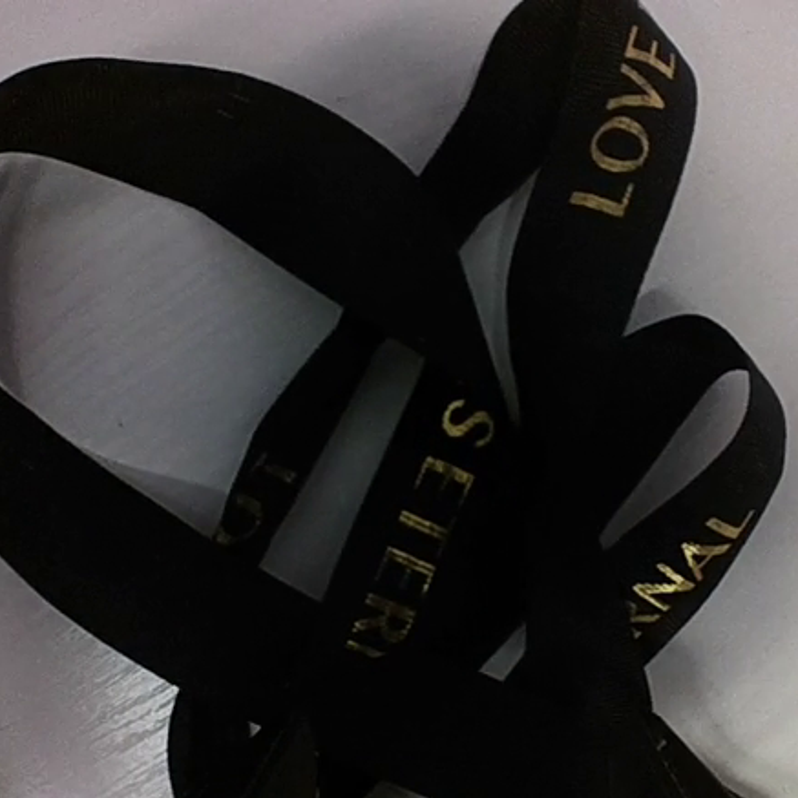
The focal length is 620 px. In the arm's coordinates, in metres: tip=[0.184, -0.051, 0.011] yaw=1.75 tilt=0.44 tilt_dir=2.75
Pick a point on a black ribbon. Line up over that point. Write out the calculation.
Black ribbon: at (473, 543)
Spot straight below the gripper: (468, 730)
Offset right in the image: about 0.003 m
Offset up in the image: about 0.032 m
Image right, in the arm's axes = (cos(yaw), sin(yaw)) = (cos(1.75), sin(1.75)) = (-0.178, 0.984)
Image up, in the arm's axes = (-sin(yaw), cos(yaw)) = (-0.984, -0.178)
Move = offset right * image right + offset up * image up = 0.003 * (-0.178, 0.984) + 0.032 * (-0.984, -0.178) = (-0.032, -0.003) m
New position = tip + move = (0.184, -0.051) + (-0.032, -0.003) = (0.152, -0.054) m
Distance to move = sqrt((-0.032)^2 + (-0.003)^2) = 0.032 m
Lined up to begin with (within 0.02 m)? 0.032 >= 0.02, so no
